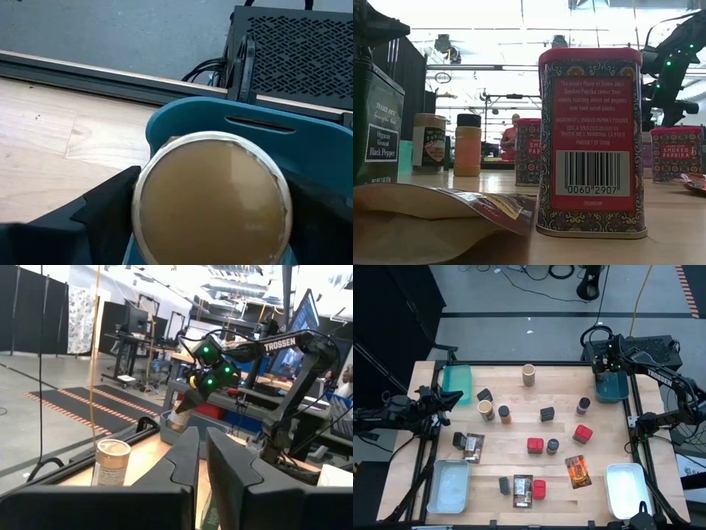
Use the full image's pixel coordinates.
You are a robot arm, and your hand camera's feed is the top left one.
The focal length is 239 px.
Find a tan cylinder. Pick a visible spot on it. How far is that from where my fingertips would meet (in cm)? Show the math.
Where the fingertips would meet: pixel (207, 173), depth ≈ 10.9 cm
Tan cylinder: pixel (212, 198), depth ≈ 8.2 cm
Forward = object depth - fingertip depth = 8.2 - 10.9 = -2.7 cm
Right of the fingertips ≈ -0.1 cm
Down from the fingertips ≈ 0.4 cm
Straight-line distance = √(forward² + right² + down²) = √((-2.7)² + (-0.1)² + 0.4²) = 2.7 cm
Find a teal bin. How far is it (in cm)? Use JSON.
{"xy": [329, 159], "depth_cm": 16.7}
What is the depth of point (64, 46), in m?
1.163
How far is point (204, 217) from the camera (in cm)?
8.1
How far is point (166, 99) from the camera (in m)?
0.215
